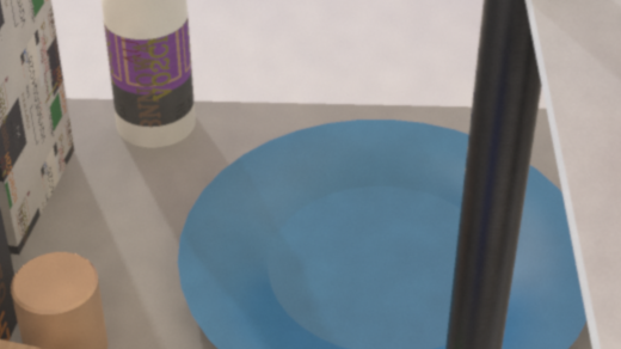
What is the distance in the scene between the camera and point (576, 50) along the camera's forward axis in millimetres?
297

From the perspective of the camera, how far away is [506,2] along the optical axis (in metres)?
0.327

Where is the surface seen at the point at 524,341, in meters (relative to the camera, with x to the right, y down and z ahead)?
(0.099, 0.077, 0.567)

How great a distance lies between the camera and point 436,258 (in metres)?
0.618

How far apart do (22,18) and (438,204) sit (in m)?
0.236

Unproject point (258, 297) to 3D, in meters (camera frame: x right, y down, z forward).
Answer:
(-0.025, 0.059, 0.593)

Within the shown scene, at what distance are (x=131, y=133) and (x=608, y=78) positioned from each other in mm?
434

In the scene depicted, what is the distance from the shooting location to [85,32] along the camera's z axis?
2337mm

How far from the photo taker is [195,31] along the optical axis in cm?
234.1

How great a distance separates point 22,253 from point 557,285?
0.886 ft

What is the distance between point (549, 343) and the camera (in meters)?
0.563

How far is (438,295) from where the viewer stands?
59.9cm

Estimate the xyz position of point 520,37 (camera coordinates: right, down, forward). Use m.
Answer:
(0.058, -0.038, 0.333)

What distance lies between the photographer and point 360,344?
0.575m

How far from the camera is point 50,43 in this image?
2.062 feet
